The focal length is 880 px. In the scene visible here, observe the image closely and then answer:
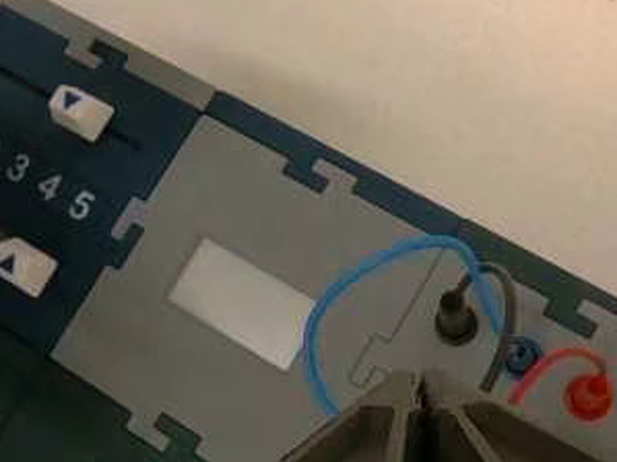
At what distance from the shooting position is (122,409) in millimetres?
293

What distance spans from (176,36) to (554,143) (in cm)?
18.7

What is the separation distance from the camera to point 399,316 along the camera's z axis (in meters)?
0.280

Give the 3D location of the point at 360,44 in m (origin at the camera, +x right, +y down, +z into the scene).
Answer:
(0.024, -0.086, 0.407)

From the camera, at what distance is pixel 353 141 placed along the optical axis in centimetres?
39.4

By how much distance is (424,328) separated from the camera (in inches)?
10.89

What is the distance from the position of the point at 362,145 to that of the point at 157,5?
12.9 cm

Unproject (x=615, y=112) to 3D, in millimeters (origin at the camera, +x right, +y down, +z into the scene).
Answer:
(133, -51, 371)

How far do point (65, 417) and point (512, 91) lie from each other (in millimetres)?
229

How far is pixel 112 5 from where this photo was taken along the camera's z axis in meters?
0.443

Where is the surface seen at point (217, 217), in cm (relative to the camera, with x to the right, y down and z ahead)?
(-3.0, -0.4, 30.4)

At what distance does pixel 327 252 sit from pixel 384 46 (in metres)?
0.149

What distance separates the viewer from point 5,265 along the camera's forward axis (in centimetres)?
31.1

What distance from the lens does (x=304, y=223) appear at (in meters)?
0.296

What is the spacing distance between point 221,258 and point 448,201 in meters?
0.120

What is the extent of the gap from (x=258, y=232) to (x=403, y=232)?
0.049 meters

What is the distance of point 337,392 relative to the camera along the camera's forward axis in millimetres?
278

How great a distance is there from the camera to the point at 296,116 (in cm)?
40.4
